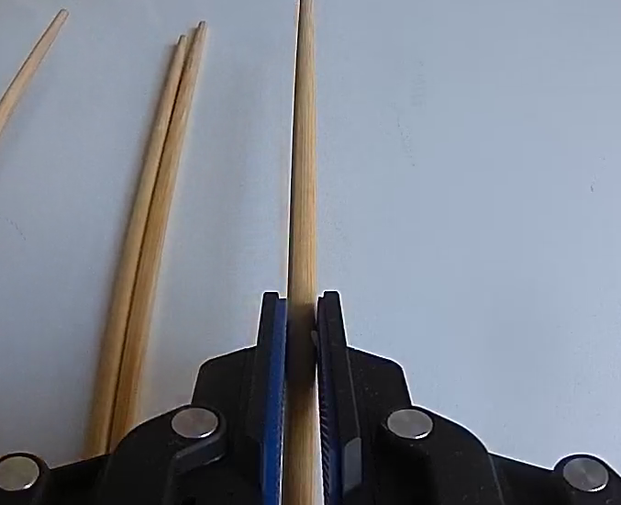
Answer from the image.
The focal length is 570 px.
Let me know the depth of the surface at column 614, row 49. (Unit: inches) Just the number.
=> 8.7
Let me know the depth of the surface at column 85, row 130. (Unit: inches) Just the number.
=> 9.2
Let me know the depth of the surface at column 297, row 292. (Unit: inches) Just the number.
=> 5.1
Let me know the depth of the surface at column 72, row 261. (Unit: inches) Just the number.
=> 7.7
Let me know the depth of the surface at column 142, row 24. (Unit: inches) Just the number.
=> 10.8
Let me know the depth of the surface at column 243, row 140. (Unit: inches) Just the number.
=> 8.6
